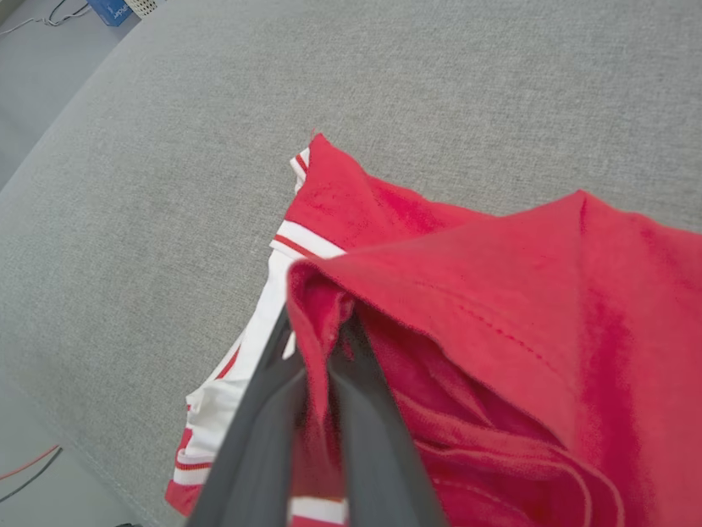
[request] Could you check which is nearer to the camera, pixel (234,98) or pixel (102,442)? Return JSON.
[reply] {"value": "pixel (102,442)"}
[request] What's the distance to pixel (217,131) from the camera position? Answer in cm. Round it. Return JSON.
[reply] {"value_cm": 30}
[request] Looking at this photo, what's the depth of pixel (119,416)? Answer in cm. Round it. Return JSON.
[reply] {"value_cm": 23}
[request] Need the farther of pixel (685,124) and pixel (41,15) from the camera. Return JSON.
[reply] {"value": "pixel (41,15)"}
